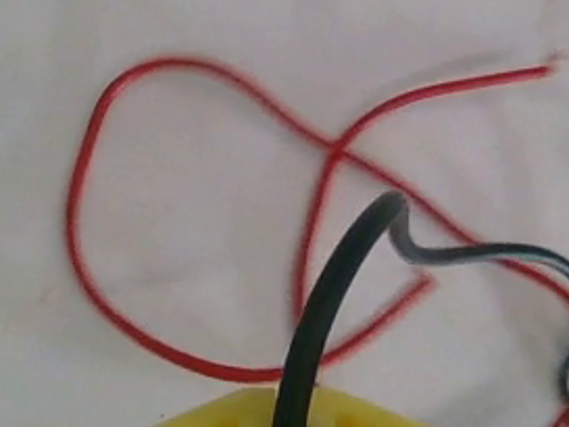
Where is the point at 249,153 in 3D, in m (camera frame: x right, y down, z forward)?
(-0.010, -0.017, 0.224)

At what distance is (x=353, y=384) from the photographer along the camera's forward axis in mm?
220

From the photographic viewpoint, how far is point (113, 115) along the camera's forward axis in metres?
0.216

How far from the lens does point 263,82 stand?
228 millimetres

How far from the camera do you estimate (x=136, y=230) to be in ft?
0.698

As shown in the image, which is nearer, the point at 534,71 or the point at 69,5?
the point at 69,5

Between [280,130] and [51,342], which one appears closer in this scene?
[51,342]

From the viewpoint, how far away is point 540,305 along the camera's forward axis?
23.7 cm

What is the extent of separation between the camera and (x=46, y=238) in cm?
20.7

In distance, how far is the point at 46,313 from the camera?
204 mm

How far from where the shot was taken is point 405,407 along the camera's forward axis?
222mm

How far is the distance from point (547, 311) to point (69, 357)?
131 millimetres

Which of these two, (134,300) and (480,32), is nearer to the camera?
(134,300)

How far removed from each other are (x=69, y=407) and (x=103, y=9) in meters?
0.104

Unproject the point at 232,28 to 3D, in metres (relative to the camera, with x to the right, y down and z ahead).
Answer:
(-0.015, -0.053, 0.228)

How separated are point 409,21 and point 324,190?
0.060 meters

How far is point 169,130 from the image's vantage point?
21.9 cm

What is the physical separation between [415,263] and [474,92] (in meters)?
0.056

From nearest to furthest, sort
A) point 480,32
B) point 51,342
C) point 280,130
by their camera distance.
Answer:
point 51,342 < point 280,130 < point 480,32

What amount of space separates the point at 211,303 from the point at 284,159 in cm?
4.4

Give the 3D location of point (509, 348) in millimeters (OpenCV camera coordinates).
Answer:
(62, 37, 232)

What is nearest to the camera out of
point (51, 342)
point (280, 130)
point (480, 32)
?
point (51, 342)

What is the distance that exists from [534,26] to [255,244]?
11.4 cm
